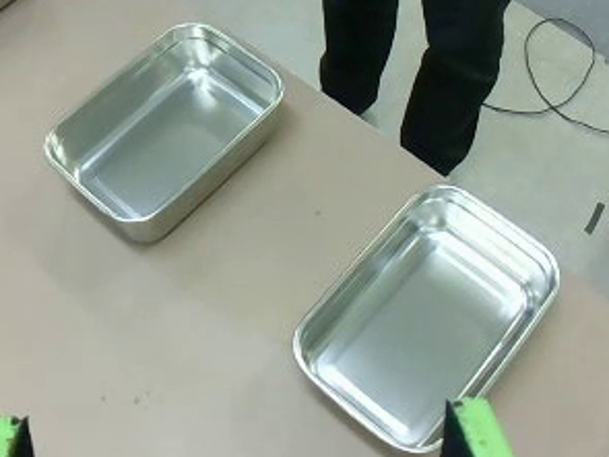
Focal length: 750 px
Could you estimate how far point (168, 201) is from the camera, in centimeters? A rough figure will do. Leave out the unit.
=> 55
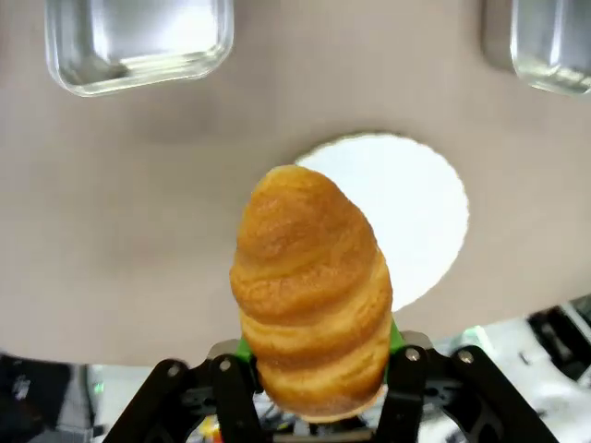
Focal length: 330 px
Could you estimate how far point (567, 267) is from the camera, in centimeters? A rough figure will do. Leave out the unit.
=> 43
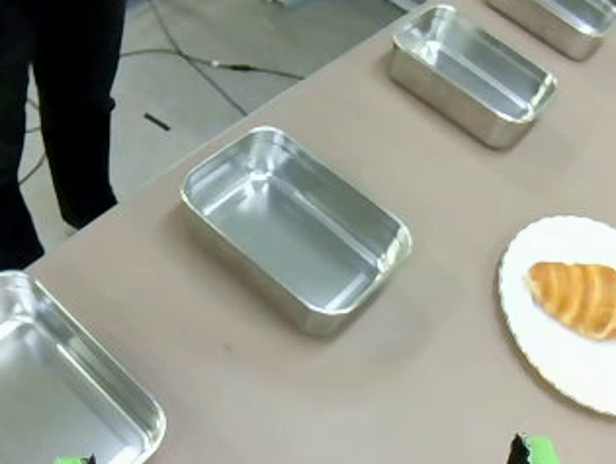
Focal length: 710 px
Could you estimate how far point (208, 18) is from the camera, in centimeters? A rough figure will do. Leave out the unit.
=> 223
